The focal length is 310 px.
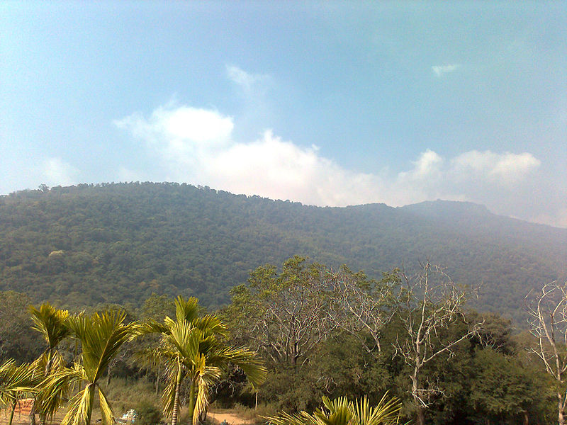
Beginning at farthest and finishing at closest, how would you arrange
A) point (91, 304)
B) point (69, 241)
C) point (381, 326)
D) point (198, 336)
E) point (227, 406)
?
point (69, 241), point (91, 304), point (227, 406), point (381, 326), point (198, 336)

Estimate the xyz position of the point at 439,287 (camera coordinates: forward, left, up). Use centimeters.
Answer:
(1669, -841, -406)

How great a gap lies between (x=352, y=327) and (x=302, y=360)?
662cm

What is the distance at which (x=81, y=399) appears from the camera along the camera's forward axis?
4.25 meters

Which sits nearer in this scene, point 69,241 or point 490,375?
point 490,375

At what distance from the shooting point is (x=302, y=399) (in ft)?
54.3

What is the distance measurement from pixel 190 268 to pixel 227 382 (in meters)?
51.7

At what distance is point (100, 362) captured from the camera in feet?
14.6

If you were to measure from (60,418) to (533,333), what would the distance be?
64.1 feet

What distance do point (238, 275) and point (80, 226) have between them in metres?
38.2

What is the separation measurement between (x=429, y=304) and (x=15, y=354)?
33364 mm

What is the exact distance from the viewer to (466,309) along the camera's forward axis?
23531 millimetres

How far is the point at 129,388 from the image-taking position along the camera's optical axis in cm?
2277

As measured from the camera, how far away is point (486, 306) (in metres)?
73.9

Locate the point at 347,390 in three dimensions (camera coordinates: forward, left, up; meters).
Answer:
(17.33, -3.59, -9.96)

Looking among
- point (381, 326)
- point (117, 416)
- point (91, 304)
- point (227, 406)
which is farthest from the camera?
point (91, 304)

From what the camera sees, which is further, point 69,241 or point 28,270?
point 69,241

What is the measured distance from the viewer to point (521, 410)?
15.1 m

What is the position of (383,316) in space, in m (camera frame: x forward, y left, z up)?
(21.52, -6.91, -7.21)

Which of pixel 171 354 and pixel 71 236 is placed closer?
pixel 171 354

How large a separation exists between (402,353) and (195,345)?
13067 millimetres

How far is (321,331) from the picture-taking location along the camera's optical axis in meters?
23.2

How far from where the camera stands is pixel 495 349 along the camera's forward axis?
22.6m
